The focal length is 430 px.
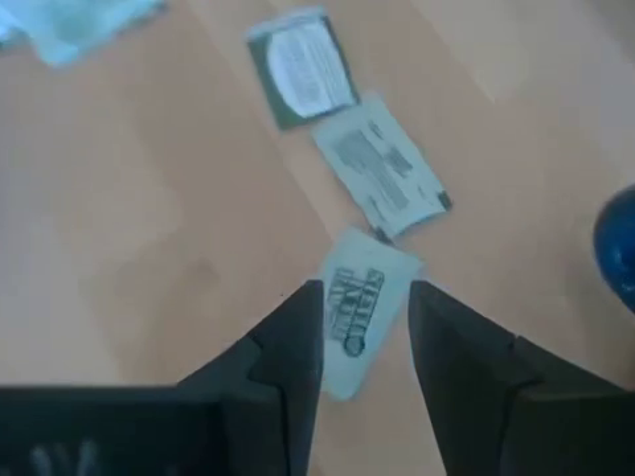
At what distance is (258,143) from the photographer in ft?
0.597

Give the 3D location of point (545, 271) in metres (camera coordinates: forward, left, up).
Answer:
(0.168, -0.092, -0.014)

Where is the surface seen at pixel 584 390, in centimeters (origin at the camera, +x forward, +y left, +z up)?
(5.5, -3.5, -2.0)

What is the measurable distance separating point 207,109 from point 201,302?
8.4 cm

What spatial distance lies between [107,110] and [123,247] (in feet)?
0.207

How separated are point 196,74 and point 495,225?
0.476 ft

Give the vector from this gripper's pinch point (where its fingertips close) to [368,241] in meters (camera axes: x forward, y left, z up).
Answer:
(0.062, -0.008, 0.017)

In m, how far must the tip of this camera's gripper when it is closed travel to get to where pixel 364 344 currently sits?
0.058

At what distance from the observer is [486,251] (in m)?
0.170

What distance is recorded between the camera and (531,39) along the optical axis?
0.193 metres

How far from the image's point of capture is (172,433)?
0.112 ft

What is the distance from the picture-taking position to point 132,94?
7.40 inches

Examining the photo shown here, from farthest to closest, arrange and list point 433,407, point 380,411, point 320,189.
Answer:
point 320,189 → point 380,411 → point 433,407

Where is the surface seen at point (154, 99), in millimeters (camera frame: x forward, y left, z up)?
(187, 72, 61)

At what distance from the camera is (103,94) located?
0.617ft

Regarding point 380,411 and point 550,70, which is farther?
point 550,70

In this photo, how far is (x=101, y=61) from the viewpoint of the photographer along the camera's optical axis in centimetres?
19.2

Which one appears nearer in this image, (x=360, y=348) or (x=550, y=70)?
(x=360, y=348)

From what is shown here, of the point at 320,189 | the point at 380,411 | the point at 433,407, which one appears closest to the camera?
the point at 433,407

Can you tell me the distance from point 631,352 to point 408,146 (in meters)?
0.119

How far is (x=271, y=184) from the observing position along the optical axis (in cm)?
17.8

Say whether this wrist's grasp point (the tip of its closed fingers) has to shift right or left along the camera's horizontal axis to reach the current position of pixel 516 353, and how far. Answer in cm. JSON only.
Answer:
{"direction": "right", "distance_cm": 1.9}

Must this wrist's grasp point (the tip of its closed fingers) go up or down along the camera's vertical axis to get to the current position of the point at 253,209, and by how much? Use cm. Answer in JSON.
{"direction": "up", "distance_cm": 3.0}

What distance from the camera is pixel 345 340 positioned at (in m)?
0.162

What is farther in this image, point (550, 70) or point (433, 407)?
point (550, 70)

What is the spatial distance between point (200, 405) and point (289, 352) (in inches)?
1.33

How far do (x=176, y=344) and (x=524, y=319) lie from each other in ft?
0.443
